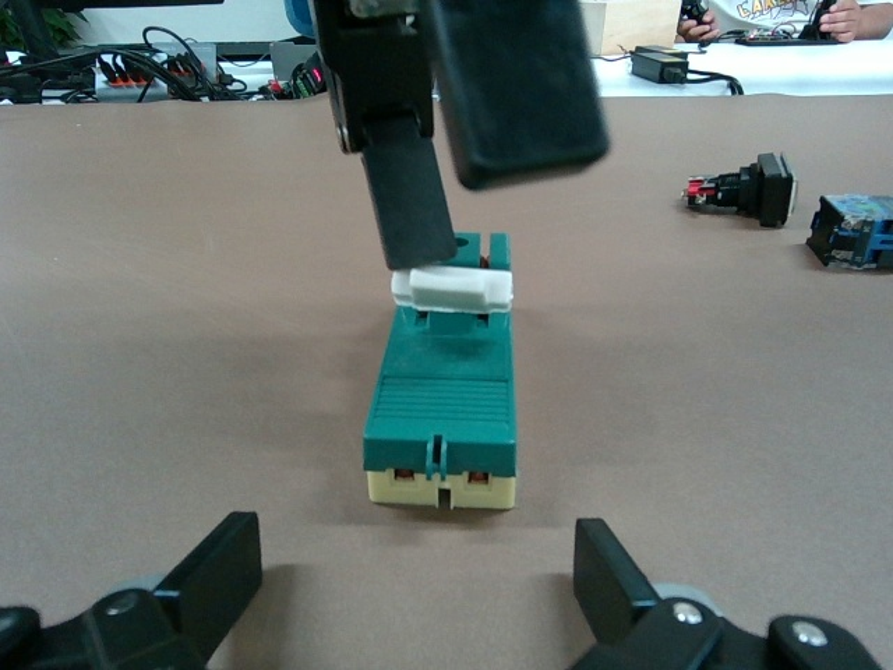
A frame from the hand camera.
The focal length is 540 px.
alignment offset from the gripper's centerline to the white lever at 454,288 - 0.4 inches right / 3.1 inches up
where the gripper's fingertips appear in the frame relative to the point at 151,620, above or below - above
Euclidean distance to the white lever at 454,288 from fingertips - 3.1 inches
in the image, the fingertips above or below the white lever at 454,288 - below
